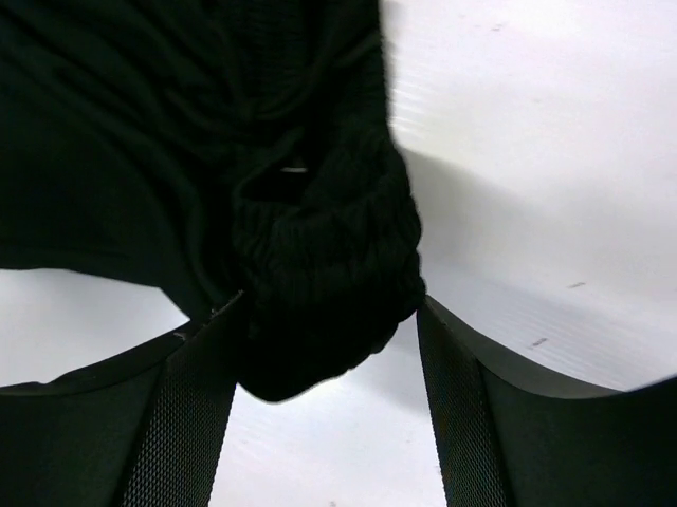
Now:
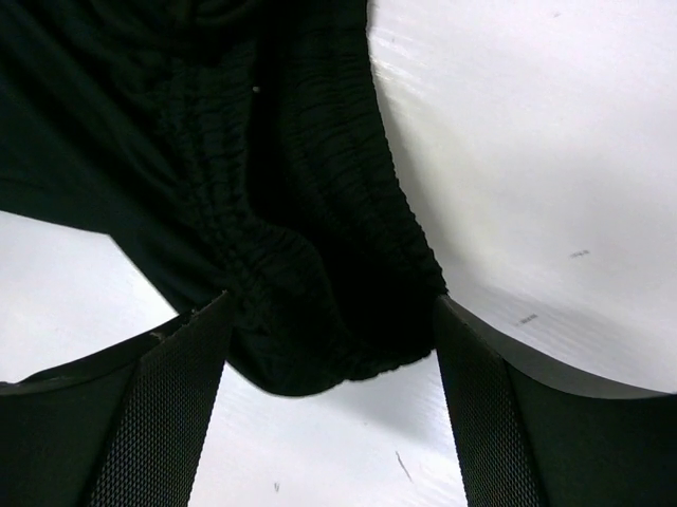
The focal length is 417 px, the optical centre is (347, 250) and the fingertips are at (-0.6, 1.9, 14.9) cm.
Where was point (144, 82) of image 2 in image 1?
[215, 169]
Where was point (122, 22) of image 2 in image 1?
[207, 122]
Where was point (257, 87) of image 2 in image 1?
[304, 168]
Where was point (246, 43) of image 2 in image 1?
[293, 130]
